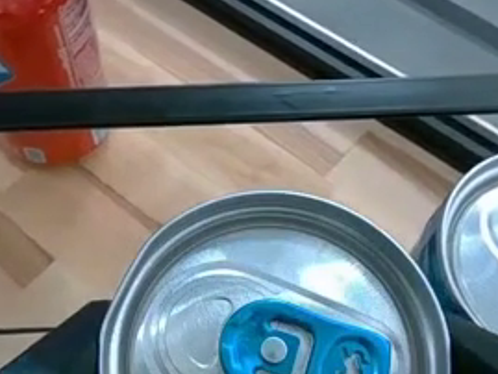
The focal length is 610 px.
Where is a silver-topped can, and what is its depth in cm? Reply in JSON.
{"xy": [273, 358], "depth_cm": 8.8}
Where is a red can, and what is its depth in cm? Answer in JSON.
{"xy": [10, 4], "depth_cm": 24.4}
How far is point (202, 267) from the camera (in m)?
0.10
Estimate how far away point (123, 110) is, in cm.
13.1
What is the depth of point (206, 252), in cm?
9.6
